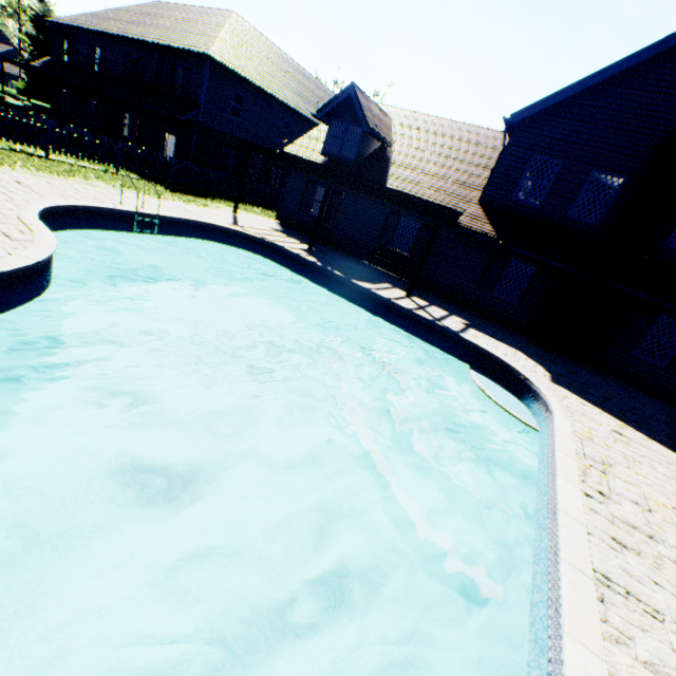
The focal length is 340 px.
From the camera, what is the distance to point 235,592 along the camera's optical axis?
14.7 feet

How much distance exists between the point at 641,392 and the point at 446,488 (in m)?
9.50

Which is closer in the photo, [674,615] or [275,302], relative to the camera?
[674,615]

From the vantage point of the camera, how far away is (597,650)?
8.84ft

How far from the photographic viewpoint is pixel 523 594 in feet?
12.9

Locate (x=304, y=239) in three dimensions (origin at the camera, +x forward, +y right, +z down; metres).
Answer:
(16.55, -1.63, -4.83)

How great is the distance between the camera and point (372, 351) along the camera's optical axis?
11617 millimetres

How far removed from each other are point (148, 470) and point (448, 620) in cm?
525

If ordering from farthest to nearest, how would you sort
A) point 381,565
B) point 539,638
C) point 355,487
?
point 355,487 → point 381,565 → point 539,638

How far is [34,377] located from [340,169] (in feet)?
47.8

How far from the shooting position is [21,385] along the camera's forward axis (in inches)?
232

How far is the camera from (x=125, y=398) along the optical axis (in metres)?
6.87

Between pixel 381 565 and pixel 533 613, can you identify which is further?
pixel 381 565

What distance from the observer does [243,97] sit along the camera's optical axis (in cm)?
2262

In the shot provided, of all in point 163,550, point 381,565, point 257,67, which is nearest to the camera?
point 163,550

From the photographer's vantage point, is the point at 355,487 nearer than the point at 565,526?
No

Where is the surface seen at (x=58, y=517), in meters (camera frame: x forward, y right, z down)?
(4.58, -3.78, 2.42)

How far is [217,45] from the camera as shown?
20.4 m

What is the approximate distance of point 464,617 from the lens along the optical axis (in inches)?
204

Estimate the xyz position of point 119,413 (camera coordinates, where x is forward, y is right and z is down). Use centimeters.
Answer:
(648, -418, 145)

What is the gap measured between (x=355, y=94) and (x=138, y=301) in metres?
12.8

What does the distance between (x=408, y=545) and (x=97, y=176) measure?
1650 centimetres

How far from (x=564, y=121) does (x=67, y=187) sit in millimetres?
16465
